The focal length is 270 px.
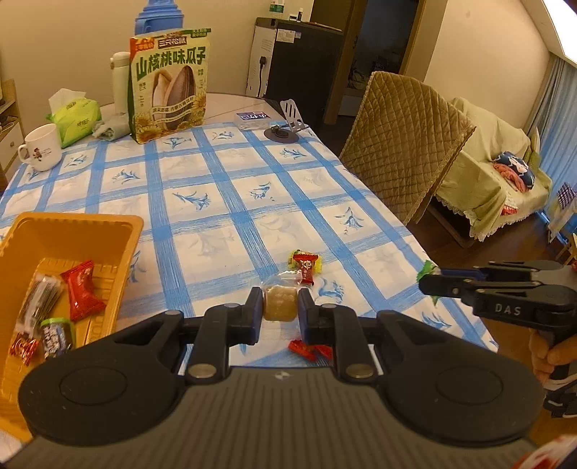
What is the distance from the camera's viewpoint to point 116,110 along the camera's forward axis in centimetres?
62.6

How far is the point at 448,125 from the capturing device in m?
0.668

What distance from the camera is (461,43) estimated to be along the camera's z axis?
4.336 feet

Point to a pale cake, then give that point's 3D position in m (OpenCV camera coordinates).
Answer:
(280, 302), at (-0.001, 0.040, 0.140)

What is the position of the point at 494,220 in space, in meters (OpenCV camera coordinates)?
(1.408, -0.048, 1.367)

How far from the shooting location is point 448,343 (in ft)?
0.208

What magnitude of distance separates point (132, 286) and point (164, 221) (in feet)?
0.391

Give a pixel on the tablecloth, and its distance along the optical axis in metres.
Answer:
(234, 202), 0.429 metres

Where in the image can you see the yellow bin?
(119, 253)

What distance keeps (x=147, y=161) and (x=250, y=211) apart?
0.250m

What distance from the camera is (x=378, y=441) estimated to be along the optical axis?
0.037 meters

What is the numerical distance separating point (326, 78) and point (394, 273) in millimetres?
952

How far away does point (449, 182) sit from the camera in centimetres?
165.9

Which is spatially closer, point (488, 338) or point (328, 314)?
point (328, 314)

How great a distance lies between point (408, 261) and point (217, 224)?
0.998ft

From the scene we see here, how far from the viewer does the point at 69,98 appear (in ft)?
1.490

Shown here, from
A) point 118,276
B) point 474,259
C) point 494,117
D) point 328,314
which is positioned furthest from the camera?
point 494,117

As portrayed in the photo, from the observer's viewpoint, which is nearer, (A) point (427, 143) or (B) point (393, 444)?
(B) point (393, 444)

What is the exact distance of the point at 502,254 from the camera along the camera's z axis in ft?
5.524

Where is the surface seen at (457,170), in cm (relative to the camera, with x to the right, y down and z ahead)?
(124.2, -40.8, 157.5)
